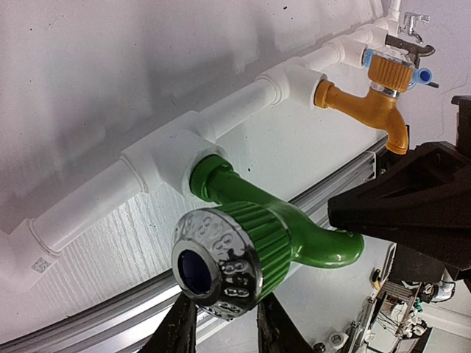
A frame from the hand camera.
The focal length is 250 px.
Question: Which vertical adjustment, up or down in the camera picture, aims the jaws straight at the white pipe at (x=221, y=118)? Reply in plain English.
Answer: It's up.

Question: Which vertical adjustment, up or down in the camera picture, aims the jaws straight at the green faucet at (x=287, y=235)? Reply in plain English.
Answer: It's up.

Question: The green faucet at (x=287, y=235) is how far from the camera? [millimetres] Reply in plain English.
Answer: About 81 millimeters from the camera.

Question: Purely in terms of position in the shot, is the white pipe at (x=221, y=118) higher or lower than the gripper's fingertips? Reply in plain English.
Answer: The white pipe at (x=221, y=118) is higher in the shot.

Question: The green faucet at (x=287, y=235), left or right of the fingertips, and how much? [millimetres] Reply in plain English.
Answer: Maybe 19 millimeters right.

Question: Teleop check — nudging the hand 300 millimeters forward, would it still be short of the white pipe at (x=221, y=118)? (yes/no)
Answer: No.

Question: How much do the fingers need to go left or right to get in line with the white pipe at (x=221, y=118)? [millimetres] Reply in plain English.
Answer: 7 millimeters left or so.

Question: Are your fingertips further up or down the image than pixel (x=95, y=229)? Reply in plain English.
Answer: The fingertips are further down in the image.

